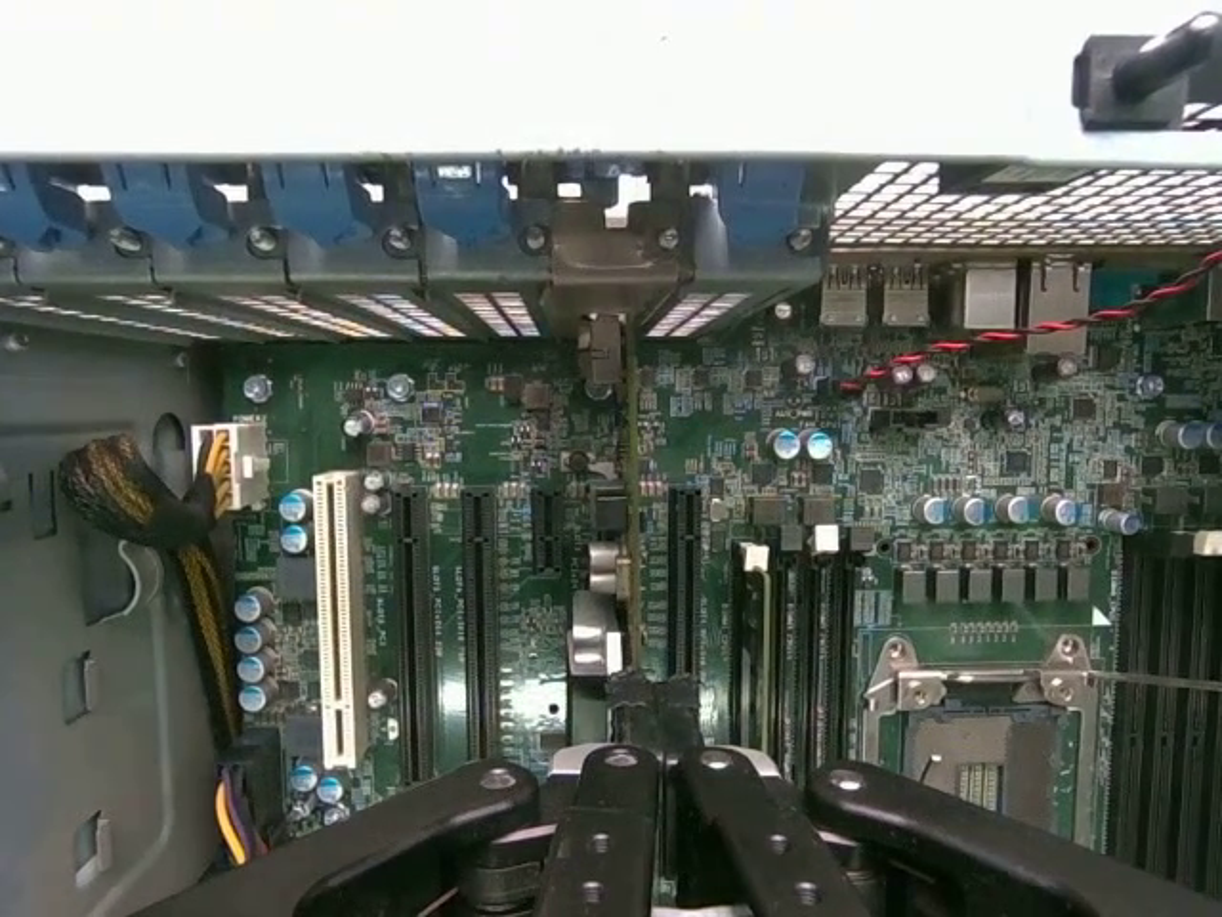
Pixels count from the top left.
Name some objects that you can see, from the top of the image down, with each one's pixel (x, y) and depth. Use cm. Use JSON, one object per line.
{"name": "blue plastic bracket", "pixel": [327, 203], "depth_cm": 10.1}
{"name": "blue plastic bracket", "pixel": [468, 203], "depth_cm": 10.2}
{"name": "blue plastic bracket", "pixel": [758, 203], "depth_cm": 10.3}
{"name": "blue plastic bracket", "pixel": [174, 205], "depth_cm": 10.0}
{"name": "white power connector", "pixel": [249, 461], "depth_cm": 20.3}
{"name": "black yellow cable bundle", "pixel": [107, 480], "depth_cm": 15.4}
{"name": "black memory slot", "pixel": [478, 503], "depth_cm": 22.1}
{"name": "black memory slot", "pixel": [684, 503], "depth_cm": 22.2}
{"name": "black memory slot", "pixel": [409, 505], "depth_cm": 22.1}
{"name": "silver cylindrical capacitor", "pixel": [294, 507], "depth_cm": 21.6}
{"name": "silver cylindrical capacitor", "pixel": [1058, 509], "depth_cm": 22.5}
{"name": "silver cylindrical capacitor", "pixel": [1011, 509], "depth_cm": 22.5}
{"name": "silver cylindrical capacitor", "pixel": [969, 509], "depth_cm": 22.3}
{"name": "silver cylindrical capacitor", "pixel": [928, 511], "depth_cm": 22.4}
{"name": "white PCI slot", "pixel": [338, 518], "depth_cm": 21.1}
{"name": "silver cylindrical capacitor", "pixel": [1119, 522], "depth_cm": 22.6}
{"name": "silver cylindrical capacitor", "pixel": [254, 604], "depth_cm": 21.8}
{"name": "silver cylindrical capacitor", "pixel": [260, 635], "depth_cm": 21.9}
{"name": "silver cylindrical capacitor", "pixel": [254, 667], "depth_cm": 21.9}

